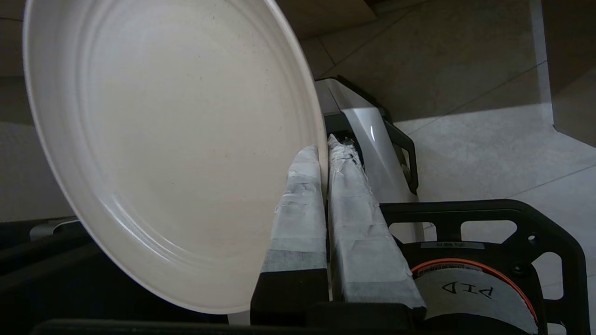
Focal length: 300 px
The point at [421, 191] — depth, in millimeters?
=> 1105 millimeters
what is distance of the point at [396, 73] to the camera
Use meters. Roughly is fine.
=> 1.00 meters
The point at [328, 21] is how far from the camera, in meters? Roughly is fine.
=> 0.85 meters
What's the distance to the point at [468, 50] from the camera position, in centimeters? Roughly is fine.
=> 90 centimeters
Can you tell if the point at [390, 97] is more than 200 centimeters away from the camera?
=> Nope
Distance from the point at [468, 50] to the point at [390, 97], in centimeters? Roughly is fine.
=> 27 centimeters
